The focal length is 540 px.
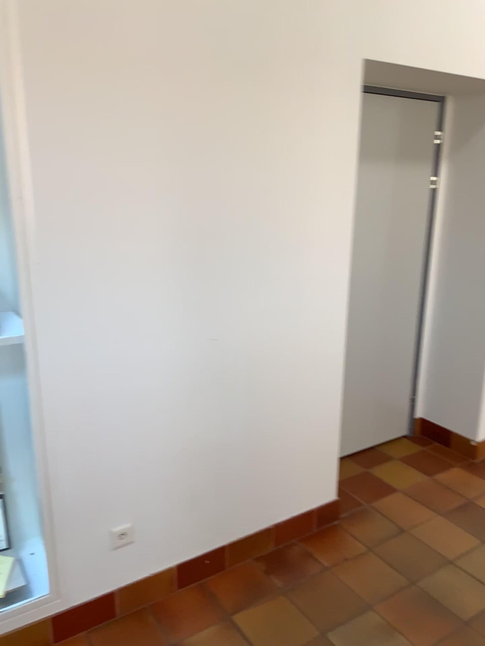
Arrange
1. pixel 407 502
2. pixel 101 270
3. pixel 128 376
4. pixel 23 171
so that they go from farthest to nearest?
pixel 407 502
pixel 128 376
pixel 101 270
pixel 23 171

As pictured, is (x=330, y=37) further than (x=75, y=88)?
Yes

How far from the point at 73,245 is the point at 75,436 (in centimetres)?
65

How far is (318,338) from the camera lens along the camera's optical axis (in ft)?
7.70

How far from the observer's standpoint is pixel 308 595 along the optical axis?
2164mm

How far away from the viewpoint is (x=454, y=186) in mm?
3105

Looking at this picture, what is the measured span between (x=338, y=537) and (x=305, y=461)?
40 cm

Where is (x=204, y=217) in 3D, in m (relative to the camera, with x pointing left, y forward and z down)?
(0.13, 1.92, -0.35)

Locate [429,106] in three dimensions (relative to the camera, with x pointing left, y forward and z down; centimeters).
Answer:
(-105, 300, -118)

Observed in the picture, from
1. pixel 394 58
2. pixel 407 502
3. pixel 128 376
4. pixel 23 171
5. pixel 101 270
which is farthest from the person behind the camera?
pixel 407 502

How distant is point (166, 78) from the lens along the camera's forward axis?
5.68ft

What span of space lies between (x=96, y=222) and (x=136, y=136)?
12.0 inches

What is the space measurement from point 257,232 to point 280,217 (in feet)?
0.39

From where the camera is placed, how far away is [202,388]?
81.6 inches

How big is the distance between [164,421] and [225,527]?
2.05ft

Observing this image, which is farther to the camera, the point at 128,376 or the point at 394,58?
the point at 394,58

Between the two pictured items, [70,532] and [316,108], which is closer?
[70,532]

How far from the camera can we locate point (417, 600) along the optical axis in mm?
2145

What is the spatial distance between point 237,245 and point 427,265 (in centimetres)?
173

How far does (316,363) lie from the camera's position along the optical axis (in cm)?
237

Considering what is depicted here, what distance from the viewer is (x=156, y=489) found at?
2.06m

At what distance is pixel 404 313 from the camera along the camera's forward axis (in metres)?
3.28

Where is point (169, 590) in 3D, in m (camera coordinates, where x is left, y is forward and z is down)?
(0.29, 2.16, 1.11)
